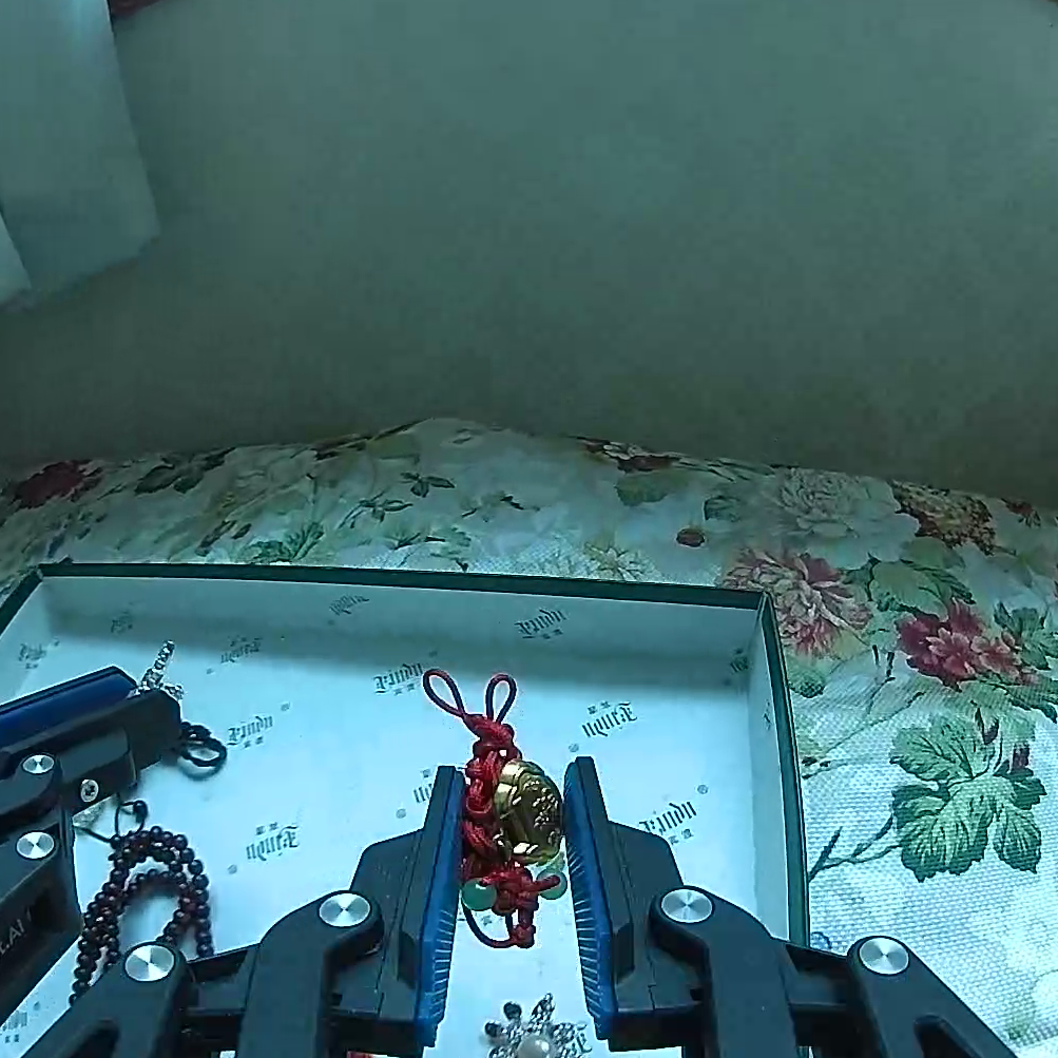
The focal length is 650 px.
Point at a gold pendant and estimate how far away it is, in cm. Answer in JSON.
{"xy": [529, 802], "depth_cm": 11.8}
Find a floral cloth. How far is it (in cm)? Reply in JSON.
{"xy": [1050, 783], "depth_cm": 17.4}
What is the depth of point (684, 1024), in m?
0.06
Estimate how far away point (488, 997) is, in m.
0.15
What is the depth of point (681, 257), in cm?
33.3
